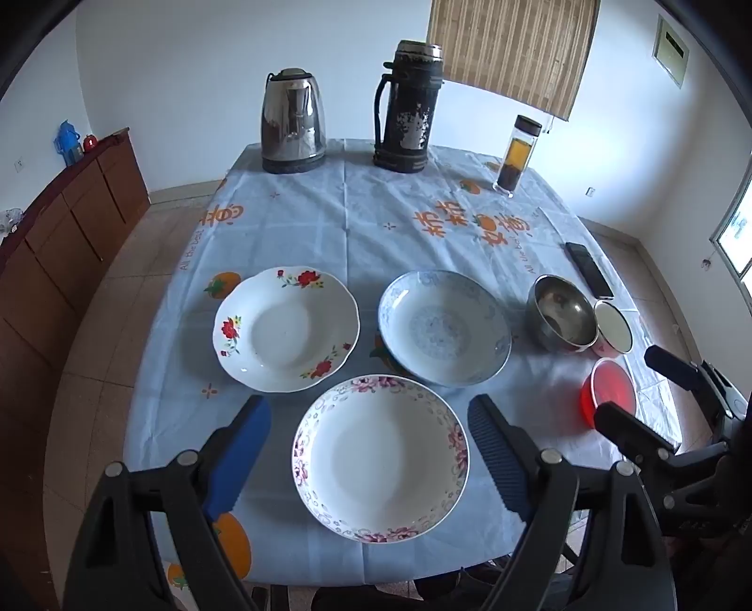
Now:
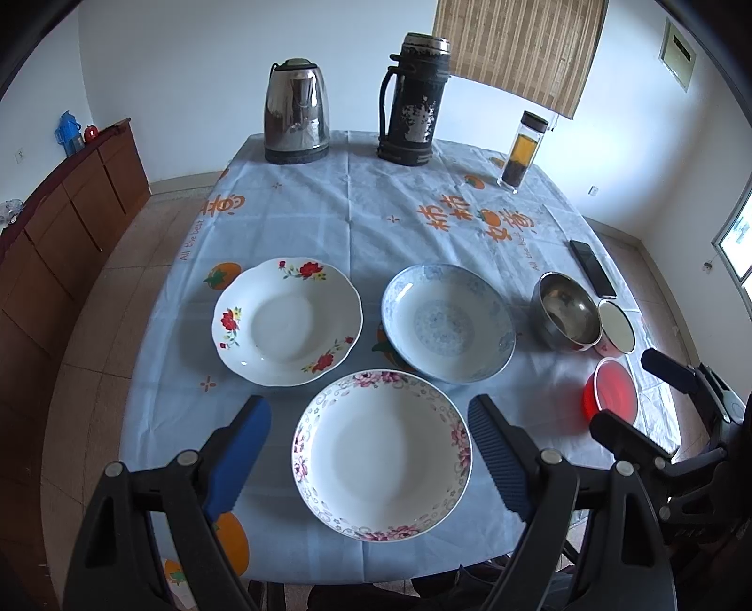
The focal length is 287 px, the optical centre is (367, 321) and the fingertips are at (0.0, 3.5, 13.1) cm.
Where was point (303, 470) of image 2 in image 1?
[303, 474]
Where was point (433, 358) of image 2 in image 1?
[429, 363]
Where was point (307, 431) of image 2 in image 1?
[307, 435]
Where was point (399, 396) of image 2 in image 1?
[396, 401]
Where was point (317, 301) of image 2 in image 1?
[315, 308]
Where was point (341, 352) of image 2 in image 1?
[339, 358]
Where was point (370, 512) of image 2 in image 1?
[369, 514]
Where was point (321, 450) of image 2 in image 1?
[320, 453]
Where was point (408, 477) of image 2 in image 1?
[405, 480]
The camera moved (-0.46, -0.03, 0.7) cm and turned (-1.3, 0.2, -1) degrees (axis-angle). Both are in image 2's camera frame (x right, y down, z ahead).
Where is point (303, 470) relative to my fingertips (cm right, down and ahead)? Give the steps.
Same point in image 1: (303, 474)
Lens distortion: too large to triangulate
Depth ≈ 23.6 cm
Right of the camera ≈ -6.0 cm
Down from the camera ≈ 13.9 cm
From the fingertips = (right, down, depth) − fingertips = (-6.0, 13.9, 23.6) − (0.0, 3.5, 13.1) = (-6.0, 10.4, 10.5) cm
Between the fingers? no
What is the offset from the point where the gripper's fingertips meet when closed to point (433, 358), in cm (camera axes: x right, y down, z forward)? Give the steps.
Same point in image 1: (429, 363)
Lens distortion: small
Corrected for the turn = (429, 363) rotated by (1.3, -0.2, 1) degrees = (427, 357)
Parallax in x = 427 − 433 = -6 px, too small to triangulate
Depth ≈ 33.0 cm
Right of the camera ≈ 7.7 cm
Down from the camera ≈ 4.4 cm
From the fingertips = (right, down, depth) − fingertips = (7.7, 4.4, 33.0) − (0.0, 3.5, 13.1) = (7.7, 0.9, 19.9) cm
Between the fingers? no
